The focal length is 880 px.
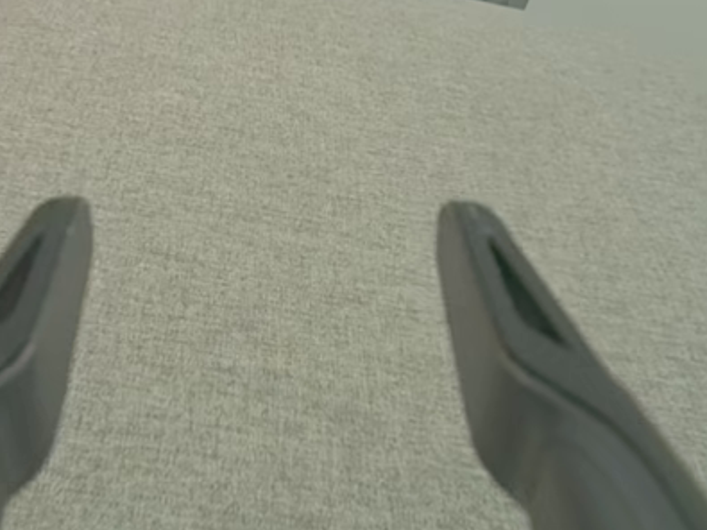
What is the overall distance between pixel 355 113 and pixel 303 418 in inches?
5.55

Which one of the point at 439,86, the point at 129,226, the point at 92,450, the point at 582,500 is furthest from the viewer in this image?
the point at 439,86

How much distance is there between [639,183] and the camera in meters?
0.341

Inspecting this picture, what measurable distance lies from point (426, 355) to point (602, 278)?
0.250 feet

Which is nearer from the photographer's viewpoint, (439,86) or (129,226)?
(129,226)

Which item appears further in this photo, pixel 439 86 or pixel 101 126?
pixel 439 86

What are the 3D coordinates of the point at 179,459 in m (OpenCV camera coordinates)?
(-0.040, 0.045, 0.205)

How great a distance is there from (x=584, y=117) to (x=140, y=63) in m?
0.183

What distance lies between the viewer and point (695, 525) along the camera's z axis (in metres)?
0.070

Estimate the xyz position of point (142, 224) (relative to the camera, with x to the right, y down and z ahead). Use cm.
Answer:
(-6.2, -1.2, 25.2)

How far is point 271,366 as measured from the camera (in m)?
0.230

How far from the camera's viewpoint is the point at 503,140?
0.340 meters

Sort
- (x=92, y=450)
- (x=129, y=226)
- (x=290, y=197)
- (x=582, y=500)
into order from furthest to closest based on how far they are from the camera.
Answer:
(x=290, y=197), (x=129, y=226), (x=92, y=450), (x=582, y=500)

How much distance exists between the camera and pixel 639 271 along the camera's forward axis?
0.985ft

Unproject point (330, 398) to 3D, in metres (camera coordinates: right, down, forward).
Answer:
(-0.006, 0.034, 0.229)

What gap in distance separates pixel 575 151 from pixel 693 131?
7.3 centimetres

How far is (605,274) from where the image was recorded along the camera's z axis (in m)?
0.294

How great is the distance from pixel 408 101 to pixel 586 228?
0.084 meters

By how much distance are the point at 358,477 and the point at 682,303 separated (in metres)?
0.134

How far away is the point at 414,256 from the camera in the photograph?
0.902 ft

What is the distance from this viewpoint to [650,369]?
26.8 cm

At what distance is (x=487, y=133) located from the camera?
0.341m
